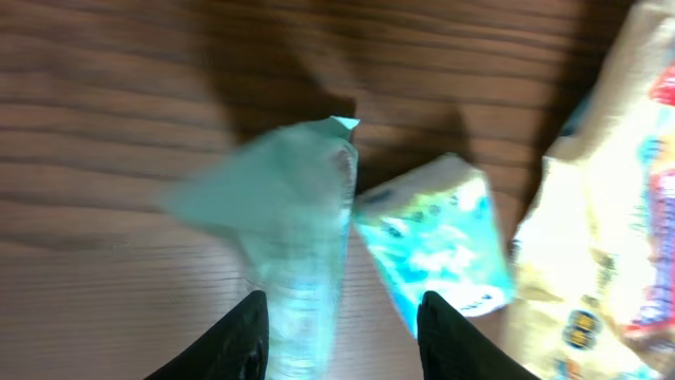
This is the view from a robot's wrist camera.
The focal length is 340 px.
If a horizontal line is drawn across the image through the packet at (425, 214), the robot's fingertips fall below it.
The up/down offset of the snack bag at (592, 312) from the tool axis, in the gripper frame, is 5.2 cm down.
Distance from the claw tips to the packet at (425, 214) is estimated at 5.3 cm.
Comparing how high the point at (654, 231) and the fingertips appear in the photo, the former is higher.
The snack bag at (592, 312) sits 14.1 cm from the gripper's fingertips.
